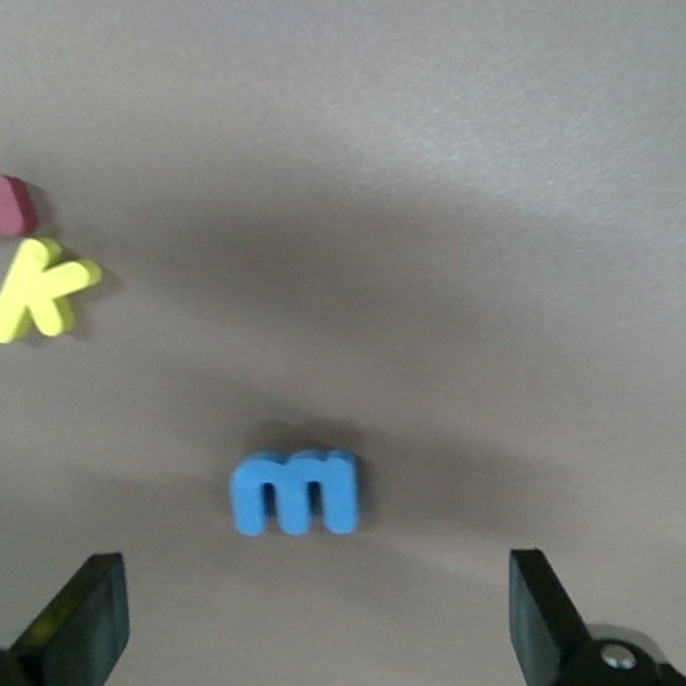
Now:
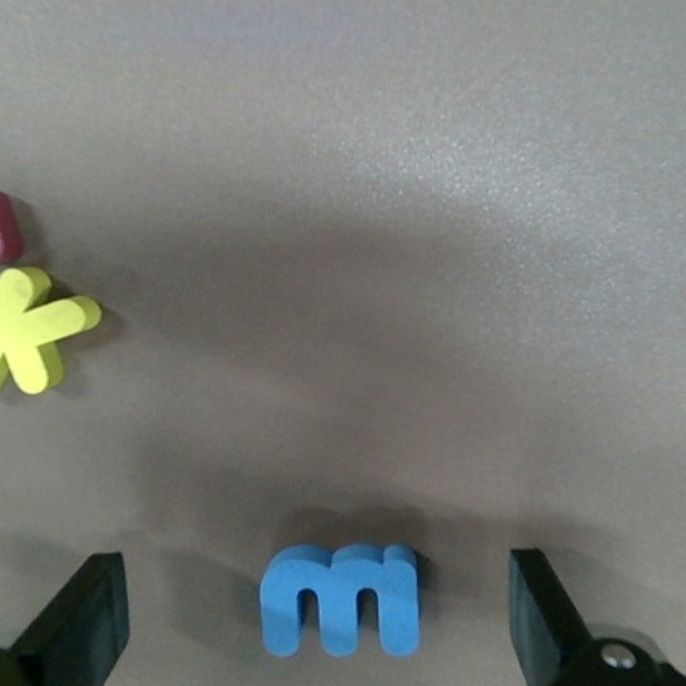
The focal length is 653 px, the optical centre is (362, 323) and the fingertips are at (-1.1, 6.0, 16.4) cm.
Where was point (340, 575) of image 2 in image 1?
[293, 471]
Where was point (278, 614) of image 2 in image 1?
[245, 502]
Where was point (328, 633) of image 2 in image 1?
[285, 516]
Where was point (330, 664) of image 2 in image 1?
[287, 541]
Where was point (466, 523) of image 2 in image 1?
[398, 435]
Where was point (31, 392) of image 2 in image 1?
[49, 335]
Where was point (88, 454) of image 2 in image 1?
[96, 384]
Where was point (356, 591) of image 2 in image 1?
[306, 483]
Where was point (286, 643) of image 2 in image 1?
[253, 524]
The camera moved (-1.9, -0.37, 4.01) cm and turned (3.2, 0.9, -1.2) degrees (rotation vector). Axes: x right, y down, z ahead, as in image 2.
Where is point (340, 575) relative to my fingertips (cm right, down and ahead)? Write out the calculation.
Same point in image 1: (293, 471)
Lens distortion: small
With the camera's turn undone = (293, 471) rotated by (-3.2, -0.9, 1.2) degrees = (278, 509)
Shift in y = 509 - 575 = -66 px
Pixels from centre = 509 - 323 = 186 px
Depth = (focal length * move down - pixels from centre * move ahead) / shift = (653 * (-0.37) - 186 * 4.01) / (-66) = (-241.61 - 745.86) / (-66) = -987.47 / (-66) = 15.0 cm
Right of the camera = (x - centre x) * depth / focal length = (340 - 362) * 15.0 / 653 = -0.5 cm
Down from the camera = (y - centre y) * depth / focal length = (575 - 323) * 15.0 / 653 = 5.8 cm
From the fingertips = (right, down, depth) - fingertips = (-0.5, 5.8, 15.0) - (-1.1, 6.0, 16.4) = (0.6, -0.2, -1.4) cm
Would closing now pinch that exact spot? yes
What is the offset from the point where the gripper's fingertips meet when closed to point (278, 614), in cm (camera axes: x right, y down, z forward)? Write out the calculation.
Same point in image 1: (245, 502)
Lens distortion: small
With the camera's turn undone = (245, 502) rotated by (-3.2, -0.9, 1.2) degrees = (228, 540)
Shift in y = 540 - 614 = -74 px
Pixels from centre = 540 - 323 = 217 px
Depth = (focal length * move down - pixels from centre * move ahead) / shift = (653 * (-0.37) - 217 * 4.01) / (-74) = (-241.61 - 870.17) / (-74) = -1111.78 / (-74) = 15.0 cm
Right of the camera = (x - centre x) * depth / focal length = (278 - 362) * 15.0 / 653 = -1.9 cm
Down from the camera = (y - centre y) * depth / focal length = (614 - 323) * 15.0 / 653 = 6.7 cm
From the fingertips = (right, down, depth) - fingertips = (-1.9, 6.7, 15.0) - (-1.1, 6.0, 16.4) = (-0.8, 0.7, -1.4) cm
Would closing now pinch that exact spot? yes
